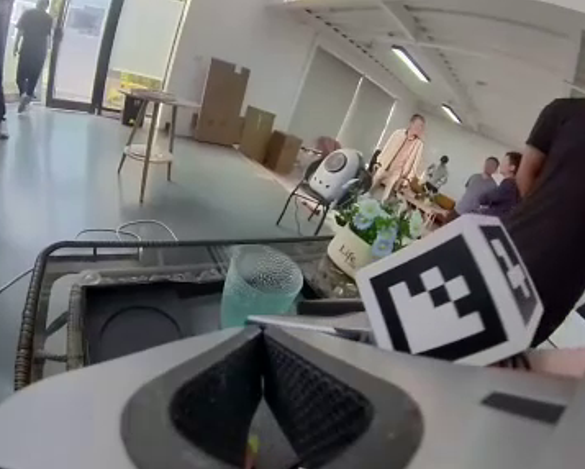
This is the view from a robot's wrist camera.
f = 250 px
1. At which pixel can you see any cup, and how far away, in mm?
(261, 282), 243 millimeters
